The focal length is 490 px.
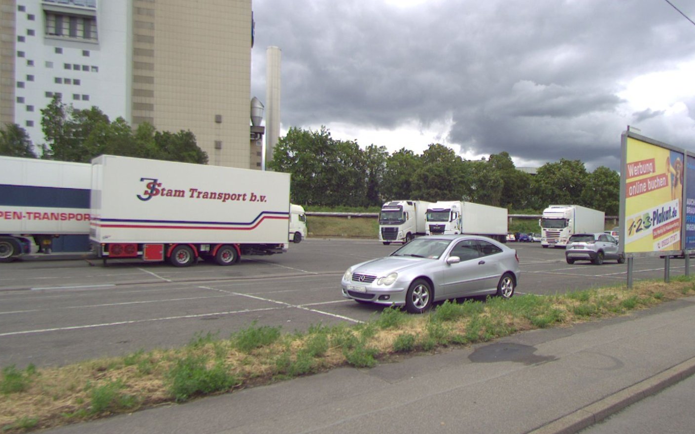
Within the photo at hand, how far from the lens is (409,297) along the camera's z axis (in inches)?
338

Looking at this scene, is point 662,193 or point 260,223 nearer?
point 662,193

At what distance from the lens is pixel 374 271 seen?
8864mm

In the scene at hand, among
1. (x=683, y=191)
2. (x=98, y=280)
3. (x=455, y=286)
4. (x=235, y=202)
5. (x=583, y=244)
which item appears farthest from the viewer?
(x=583, y=244)

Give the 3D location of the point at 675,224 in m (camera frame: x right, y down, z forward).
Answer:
(8.54, 0.20, 12.28)

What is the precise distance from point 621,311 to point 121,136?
7551 centimetres

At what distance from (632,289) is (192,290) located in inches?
409

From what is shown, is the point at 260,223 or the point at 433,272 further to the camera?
the point at 260,223

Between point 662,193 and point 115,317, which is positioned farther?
point 662,193

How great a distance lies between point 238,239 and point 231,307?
38.8ft

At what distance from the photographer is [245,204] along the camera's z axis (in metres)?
21.1

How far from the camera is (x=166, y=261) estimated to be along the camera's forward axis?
21.3m

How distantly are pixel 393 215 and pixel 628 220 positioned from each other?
33.7 m

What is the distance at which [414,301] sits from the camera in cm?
859

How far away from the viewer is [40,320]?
7.90 metres

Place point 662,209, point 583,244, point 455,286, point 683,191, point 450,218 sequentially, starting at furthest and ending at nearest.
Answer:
point 450,218
point 583,244
point 683,191
point 662,209
point 455,286

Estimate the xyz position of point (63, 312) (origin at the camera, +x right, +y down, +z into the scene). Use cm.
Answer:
(-493, 161, 880)

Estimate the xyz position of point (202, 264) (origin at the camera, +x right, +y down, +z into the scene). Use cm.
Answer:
(-608, 192, 2099)

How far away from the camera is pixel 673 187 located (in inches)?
482

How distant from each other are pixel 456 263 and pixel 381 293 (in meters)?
1.72

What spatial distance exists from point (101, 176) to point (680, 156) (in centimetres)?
1837

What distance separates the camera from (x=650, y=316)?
7966mm

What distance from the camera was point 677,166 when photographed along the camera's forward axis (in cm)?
1239
